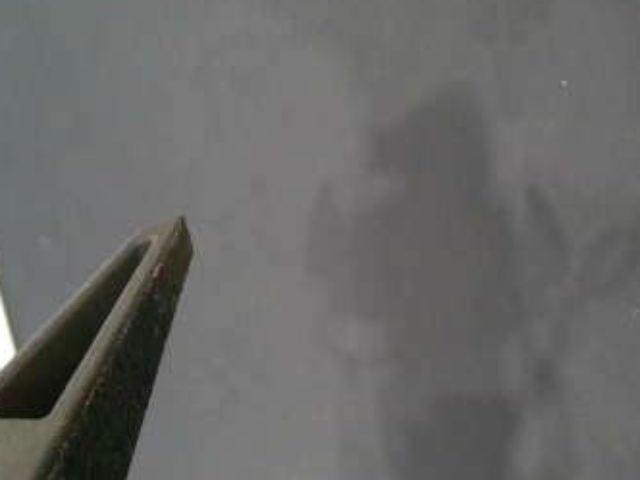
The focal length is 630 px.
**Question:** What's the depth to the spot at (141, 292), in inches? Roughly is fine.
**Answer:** It's roughly 4 inches from the lens.

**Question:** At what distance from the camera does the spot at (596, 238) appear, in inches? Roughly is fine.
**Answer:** The camera is 12 inches from the spot at (596, 238).

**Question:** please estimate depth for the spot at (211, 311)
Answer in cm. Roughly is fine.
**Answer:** The camera is 35 centimeters from the spot at (211, 311).

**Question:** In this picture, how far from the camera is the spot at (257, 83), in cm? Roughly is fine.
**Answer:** 32 centimeters.

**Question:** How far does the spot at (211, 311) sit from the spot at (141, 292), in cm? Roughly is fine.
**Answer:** Approximately 25 centimeters.

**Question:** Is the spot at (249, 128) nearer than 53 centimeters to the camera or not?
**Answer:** Yep

